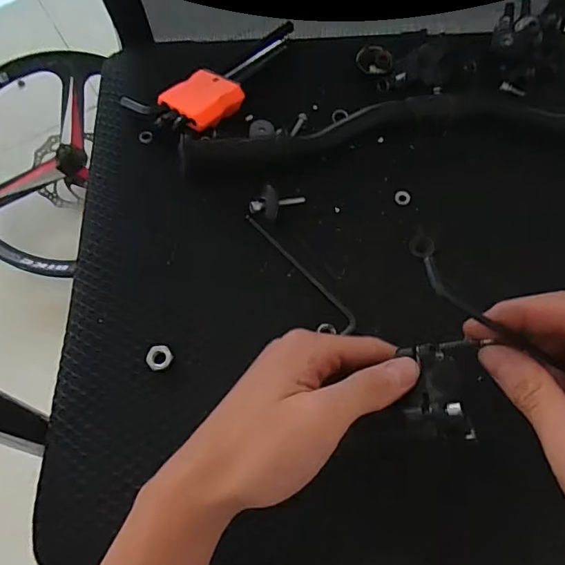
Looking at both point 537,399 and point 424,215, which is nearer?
point 537,399

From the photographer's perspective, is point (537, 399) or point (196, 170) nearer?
point (537, 399)

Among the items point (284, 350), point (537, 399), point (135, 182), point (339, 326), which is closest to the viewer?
point (537, 399)

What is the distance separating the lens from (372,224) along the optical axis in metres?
0.37

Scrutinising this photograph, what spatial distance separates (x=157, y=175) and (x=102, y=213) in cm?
5.4

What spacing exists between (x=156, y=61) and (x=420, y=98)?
277 mm

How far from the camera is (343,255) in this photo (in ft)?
1.19

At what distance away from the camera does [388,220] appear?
0.37 m

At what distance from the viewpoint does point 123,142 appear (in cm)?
40.1

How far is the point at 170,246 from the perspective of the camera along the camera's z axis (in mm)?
366

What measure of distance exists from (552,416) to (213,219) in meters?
0.26

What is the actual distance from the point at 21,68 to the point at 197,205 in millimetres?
695

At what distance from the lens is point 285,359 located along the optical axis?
235mm

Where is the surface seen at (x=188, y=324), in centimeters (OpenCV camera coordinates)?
(-6.7, 3.1, 34.3)

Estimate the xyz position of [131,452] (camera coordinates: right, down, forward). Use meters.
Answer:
(-0.099, 0.112, 0.313)

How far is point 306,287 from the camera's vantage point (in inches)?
13.97

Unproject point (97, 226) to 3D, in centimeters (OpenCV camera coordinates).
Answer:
(-14.8, -4.4, 38.1)

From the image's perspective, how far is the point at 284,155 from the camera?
393 mm

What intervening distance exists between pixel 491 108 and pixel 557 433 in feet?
0.94

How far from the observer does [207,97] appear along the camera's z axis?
0.38 meters

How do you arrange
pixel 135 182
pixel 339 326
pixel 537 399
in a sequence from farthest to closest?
1. pixel 135 182
2. pixel 339 326
3. pixel 537 399

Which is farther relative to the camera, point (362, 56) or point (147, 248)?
point (362, 56)

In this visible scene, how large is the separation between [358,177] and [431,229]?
0.07 meters
